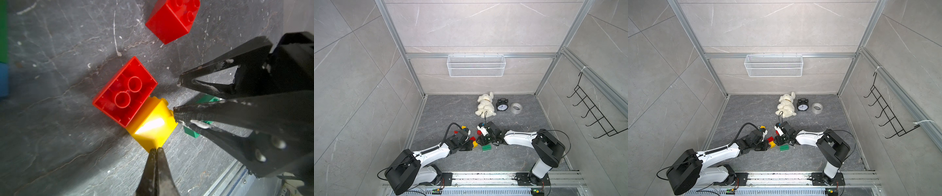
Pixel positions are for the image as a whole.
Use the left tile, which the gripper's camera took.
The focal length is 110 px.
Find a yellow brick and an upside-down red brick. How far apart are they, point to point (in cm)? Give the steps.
Yellow brick: at (153, 125), depth ≈ 9.7 cm
Upside-down red brick: at (124, 92), depth ≈ 9.1 cm
Offset across the image ≈ 3.6 cm
Depth offset = 9.7 - 9.1 = 0.6 cm
Straight-line distance = sqrt(offset across the image^2 + depth offset^2) = sqrt(3.6^2 + 0.6^2) = 3.6 cm
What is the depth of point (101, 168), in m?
0.105
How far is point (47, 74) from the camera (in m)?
0.082
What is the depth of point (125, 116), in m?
0.095
